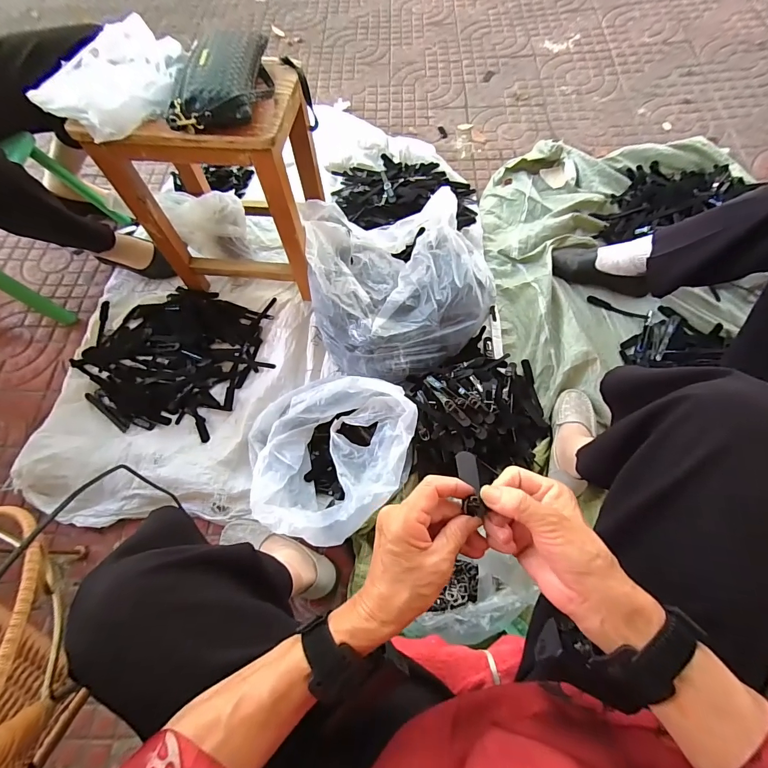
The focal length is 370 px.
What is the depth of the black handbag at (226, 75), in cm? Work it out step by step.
Endpoints: (174, 85), (273, 85)
Actual size ≈ 15.1 cm
Apparent size = 273 - 174 = 99 px
Depth = focal length · actual size / apparent size = 370 · 15.1 / 99 = 56.4 cm
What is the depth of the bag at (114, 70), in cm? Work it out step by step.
Endpoints: (26, 94), (184, 52)
Actual size ≈ 25.2 cm
Apparent size = √((184 - 26)² + (94 - 52)²) = 163 px
Depth = focal length · actual size / apparent size = 370 · 25.2 / 163 = 57.2 cm
